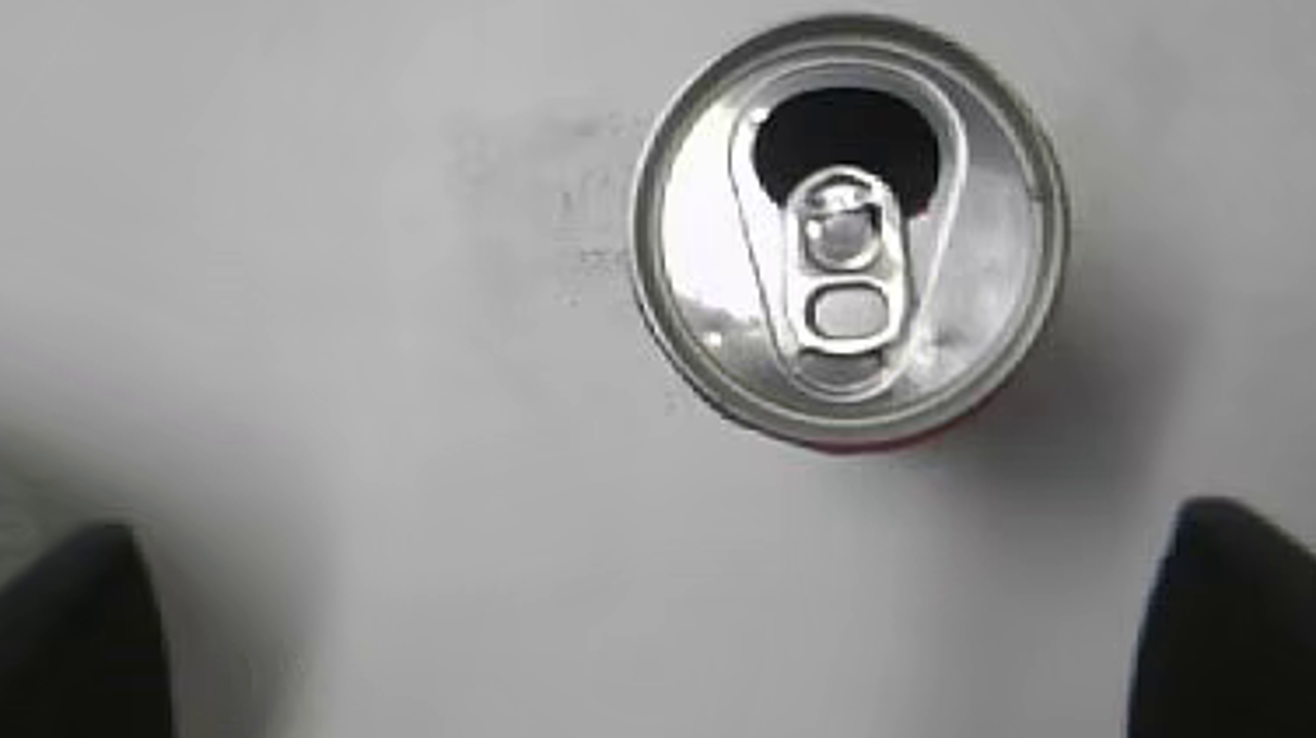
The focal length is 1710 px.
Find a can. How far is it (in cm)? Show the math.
Position in the image: (848, 187)
Opposite edges: (693, 79), (1000, 386)
Size in the image = sqrt((1000 - 693)**2 + (386 - 79)**2) = 434 px
Physical size ~ 5.5 cm
Distance from the camera = focal length * physical size / size in the image = 1710 * 5.5 / 434 = 21.7 cm
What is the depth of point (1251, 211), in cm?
34.3
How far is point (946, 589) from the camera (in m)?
0.343
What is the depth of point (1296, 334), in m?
0.339
